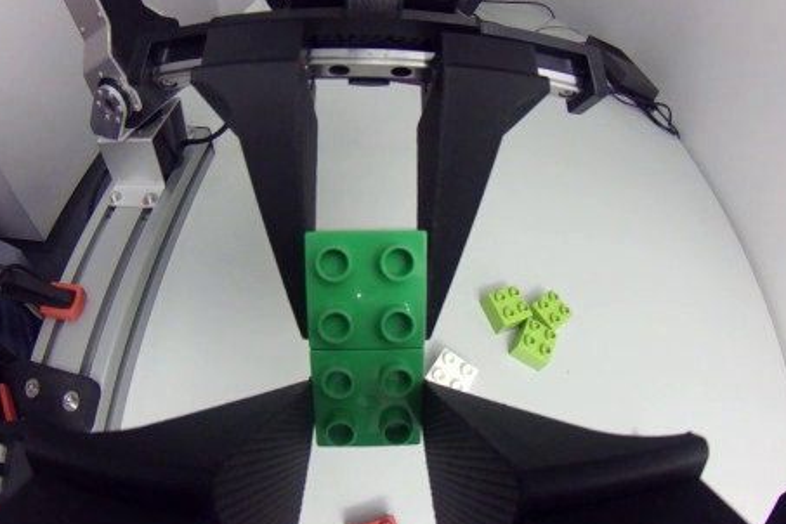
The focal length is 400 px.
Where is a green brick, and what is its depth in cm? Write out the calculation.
Position in the image: (363, 264)
Opposite edges: (307, 290), (425, 290)
Span in pixels = 425 - 307 = 118 px
True span ≈ 3.2 cm
Distance from the camera = focal length * true span / span in pixels = 400 * 3.2 / 118 = 10.8 cm
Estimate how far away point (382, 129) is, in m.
0.452
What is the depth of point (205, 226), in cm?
34.0
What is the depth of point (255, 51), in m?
0.091
